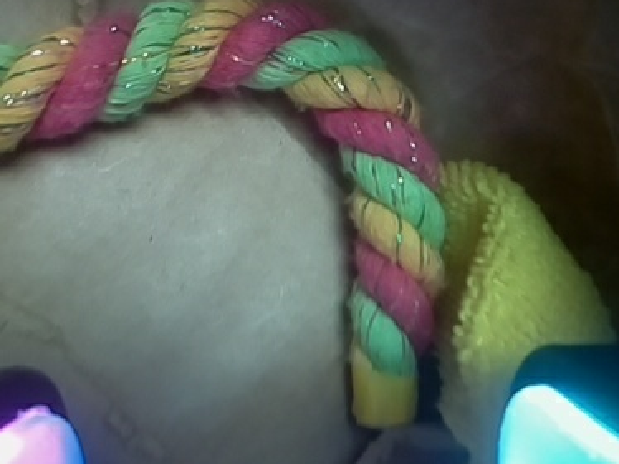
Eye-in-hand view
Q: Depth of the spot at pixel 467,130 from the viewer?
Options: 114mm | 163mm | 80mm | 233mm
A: 114mm
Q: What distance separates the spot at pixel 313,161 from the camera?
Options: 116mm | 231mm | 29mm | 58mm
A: 116mm
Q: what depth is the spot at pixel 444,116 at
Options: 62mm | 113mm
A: 113mm
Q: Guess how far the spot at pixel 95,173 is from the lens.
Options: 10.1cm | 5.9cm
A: 10.1cm
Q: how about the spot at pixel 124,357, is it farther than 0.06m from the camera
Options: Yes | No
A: Yes
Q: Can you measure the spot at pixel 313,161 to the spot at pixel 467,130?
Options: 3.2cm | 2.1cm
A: 3.2cm
